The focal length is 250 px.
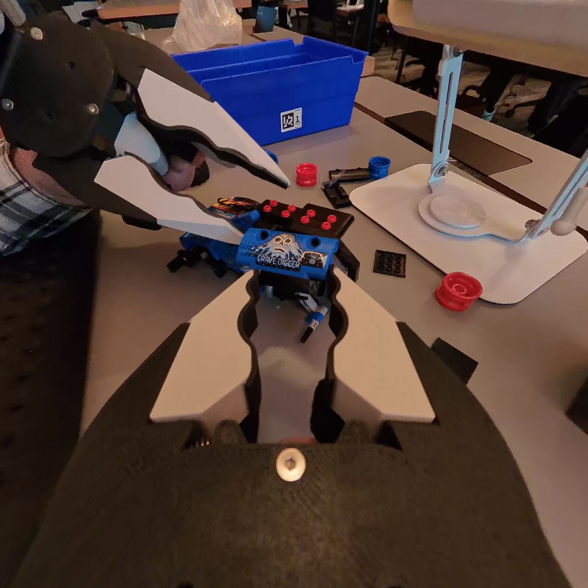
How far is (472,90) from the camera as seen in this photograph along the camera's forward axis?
2.020 metres

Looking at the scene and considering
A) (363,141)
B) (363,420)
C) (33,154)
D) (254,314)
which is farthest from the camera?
(363,141)

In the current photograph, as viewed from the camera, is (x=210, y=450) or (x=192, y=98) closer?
(x=210, y=450)

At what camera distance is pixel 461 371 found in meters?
0.188

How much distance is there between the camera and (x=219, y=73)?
488 mm

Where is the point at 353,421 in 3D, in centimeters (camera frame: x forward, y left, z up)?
(6.0, -1.5, -3.1)

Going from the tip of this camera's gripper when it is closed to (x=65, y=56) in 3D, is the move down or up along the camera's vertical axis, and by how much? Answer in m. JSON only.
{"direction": "up", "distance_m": 0.115}

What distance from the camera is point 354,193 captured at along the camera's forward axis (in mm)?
335

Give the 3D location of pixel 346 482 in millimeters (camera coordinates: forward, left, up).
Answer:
(47, -10, -36)

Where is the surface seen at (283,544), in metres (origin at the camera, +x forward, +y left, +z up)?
(0.040, 0.002, -0.040)

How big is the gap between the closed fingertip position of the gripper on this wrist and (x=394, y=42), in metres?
2.601

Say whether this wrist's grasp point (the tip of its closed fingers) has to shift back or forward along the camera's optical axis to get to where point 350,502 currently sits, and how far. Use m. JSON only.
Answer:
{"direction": "back", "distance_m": 0.108}

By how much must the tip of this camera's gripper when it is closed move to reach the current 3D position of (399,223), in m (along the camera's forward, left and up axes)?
(0.143, -0.126, 0.070)

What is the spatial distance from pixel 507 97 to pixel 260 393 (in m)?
3.336

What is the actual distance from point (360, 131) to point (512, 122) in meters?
2.531

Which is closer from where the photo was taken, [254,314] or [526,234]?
[254,314]

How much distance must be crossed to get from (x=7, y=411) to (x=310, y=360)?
208 millimetres

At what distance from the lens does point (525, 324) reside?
0.211m

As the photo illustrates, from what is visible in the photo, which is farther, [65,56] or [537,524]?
[65,56]

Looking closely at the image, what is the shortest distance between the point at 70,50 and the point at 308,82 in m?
0.358

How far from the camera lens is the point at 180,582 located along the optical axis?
0.036 m

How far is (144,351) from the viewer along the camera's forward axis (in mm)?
210

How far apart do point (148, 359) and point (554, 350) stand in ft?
0.921

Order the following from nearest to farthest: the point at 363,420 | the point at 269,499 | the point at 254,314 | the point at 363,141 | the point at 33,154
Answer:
the point at 269,499, the point at 363,420, the point at 254,314, the point at 33,154, the point at 363,141

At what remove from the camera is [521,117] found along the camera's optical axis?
6.712ft

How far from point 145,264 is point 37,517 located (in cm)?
20.9

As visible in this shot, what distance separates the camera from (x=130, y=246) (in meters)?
0.291
